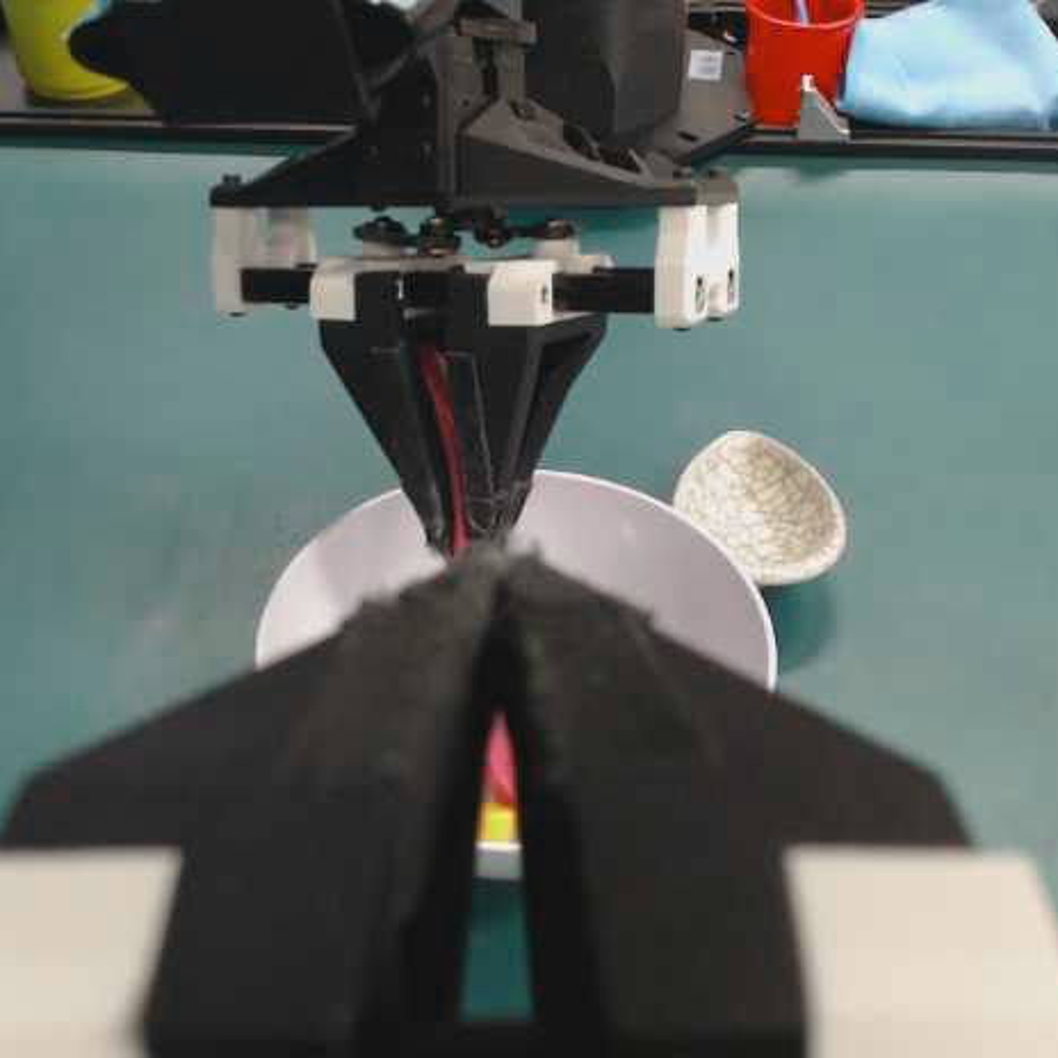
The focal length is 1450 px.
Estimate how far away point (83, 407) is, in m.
0.589
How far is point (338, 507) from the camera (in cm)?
54.6
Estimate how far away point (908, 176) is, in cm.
72.9
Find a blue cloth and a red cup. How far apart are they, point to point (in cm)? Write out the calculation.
Blue cloth: at (965, 64), depth ≈ 78.3 cm
Red cup: at (799, 51), depth ≈ 75.0 cm
Offset across the image ≈ 9.7 cm
Depth offset = 78.3 - 75.0 = 3.3 cm
Total distance = √(offset across the image² + depth offset²) = √(9.7² + 3.3²) = 10.2 cm
